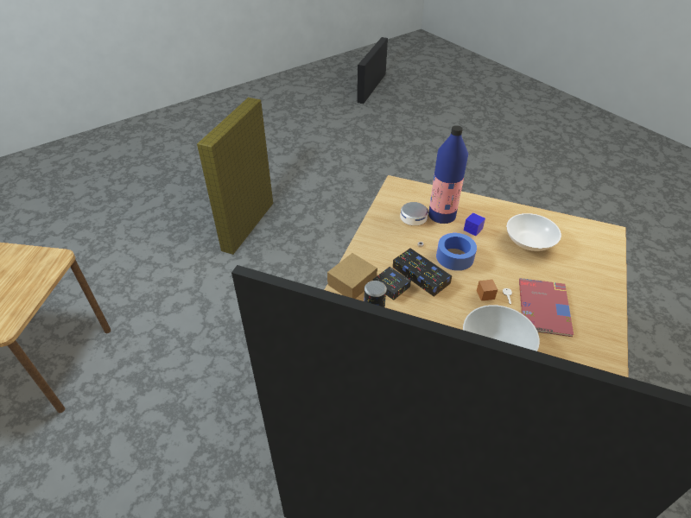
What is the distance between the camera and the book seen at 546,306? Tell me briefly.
About 1.36 meters from the camera.

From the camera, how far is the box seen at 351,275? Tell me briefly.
Around 1.38 meters.

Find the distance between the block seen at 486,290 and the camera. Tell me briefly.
Depth: 1.36 meters.

